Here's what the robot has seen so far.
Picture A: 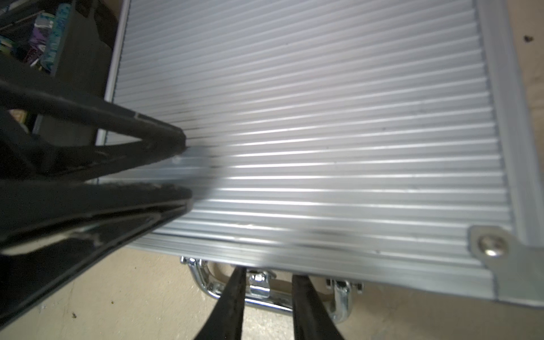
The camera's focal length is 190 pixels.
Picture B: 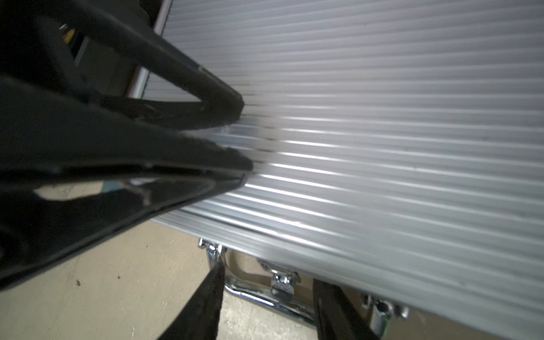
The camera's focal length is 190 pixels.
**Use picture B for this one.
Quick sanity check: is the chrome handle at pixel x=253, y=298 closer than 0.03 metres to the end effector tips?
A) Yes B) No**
B

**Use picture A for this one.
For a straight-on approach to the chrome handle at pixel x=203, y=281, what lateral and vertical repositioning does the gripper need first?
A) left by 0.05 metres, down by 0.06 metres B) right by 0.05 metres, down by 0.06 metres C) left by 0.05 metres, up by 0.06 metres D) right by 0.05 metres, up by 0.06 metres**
A

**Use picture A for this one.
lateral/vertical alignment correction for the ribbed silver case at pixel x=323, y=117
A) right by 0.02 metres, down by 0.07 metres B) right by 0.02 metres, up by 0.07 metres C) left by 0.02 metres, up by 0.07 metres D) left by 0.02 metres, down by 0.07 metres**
B

